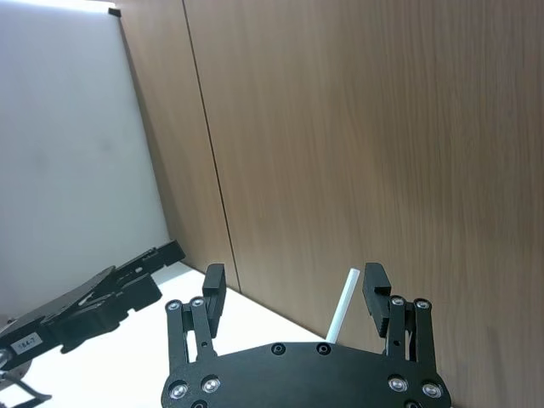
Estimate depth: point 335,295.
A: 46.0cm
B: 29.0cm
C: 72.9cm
A

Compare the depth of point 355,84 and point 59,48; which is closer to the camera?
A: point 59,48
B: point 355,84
B

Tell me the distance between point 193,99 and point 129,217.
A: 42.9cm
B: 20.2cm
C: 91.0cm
A

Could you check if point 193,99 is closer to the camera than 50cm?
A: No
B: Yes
A

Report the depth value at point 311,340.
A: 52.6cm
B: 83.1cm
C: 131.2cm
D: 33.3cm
A

